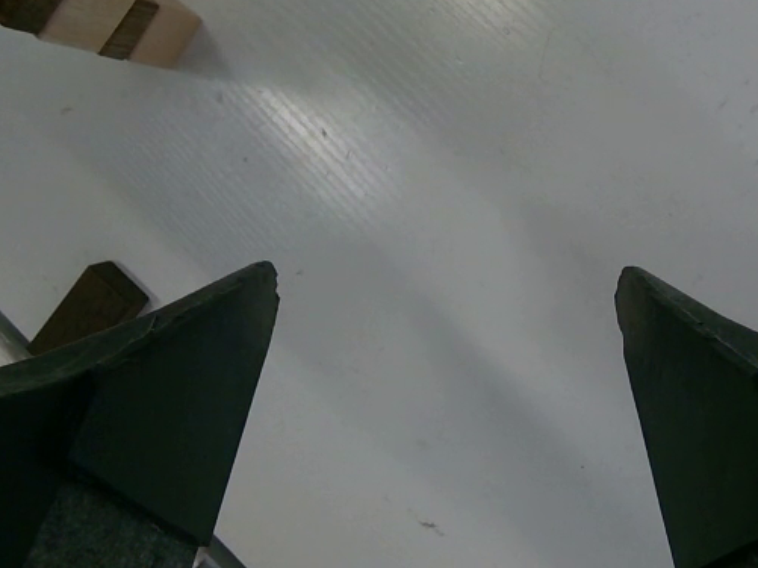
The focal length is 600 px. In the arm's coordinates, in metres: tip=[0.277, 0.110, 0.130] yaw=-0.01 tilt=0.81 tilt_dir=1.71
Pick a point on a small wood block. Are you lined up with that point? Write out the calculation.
Small wood block: at (106, 299)
Spot straight below the gripper: (499, 225)
Error right in the image ~ -0.191 m
Error up in the image ~ -0.037 m
Image right, in the arm's axes = (cos(yaw), sin(yaw)) = (cos(-0.01), sin(-0.01)) = (1.000, -0.010)
Image up, in the arm's axes = (-sin(yaw), cos(yaw)) = (0.010, 1.000)
Move = error right * image right + error up * image up = -0.191 * (1.000, -0.010) + (-0.037) * (0.010, 1.000) = (-0.191, -0.035) m
Target = tip + move = (0.277, 0.110) + (-0.191, -0.035) = (0.086, 0.075) m
Length of the move = sqrt((-0.191)**2 + (-0.035)**2) = 0.194 m
Lined up (within 0.02 m)? 0.194 >= 0.02, so no
